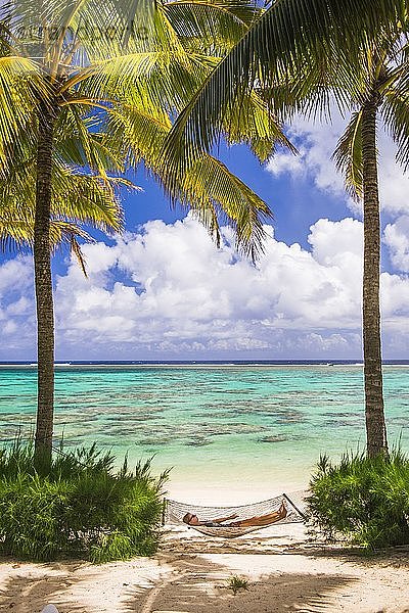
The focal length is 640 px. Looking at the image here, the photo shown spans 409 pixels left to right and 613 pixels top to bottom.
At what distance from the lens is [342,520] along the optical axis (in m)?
5.93

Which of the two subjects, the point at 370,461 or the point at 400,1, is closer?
the point at 400,1

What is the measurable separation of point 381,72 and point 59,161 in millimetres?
5466

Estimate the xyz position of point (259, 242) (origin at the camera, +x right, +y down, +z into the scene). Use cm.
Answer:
(75, -88, 875)

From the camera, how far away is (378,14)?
4.70 m

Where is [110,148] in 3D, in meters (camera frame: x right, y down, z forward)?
(-1.48, -2.50, 10.07)

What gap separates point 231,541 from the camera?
7.21m

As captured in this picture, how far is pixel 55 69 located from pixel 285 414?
25881mm

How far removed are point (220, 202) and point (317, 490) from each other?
4.14 meters

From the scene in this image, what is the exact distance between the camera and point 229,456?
18.6 m

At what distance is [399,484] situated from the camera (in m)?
5.62

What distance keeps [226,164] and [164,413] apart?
959 inches

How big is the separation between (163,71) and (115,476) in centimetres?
451

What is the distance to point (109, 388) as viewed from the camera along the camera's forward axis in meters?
51.1

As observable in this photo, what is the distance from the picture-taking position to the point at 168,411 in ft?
108

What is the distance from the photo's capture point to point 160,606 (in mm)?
4375

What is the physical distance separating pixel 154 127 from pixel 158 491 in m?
4.33

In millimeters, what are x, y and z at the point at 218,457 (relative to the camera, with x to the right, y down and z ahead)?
(403, 4400, 18578)

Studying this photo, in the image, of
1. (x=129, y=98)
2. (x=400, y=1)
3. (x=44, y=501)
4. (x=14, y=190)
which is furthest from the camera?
(x=14, y=190)

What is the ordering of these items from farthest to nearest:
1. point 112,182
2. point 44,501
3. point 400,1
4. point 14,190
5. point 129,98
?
point 112,182 → point 14,190 → point 129,98 → point 44,501 → point 400,1

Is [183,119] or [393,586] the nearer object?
[393,586]

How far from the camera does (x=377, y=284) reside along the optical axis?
736cm

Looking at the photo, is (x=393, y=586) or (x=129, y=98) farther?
(x=129, y=98)
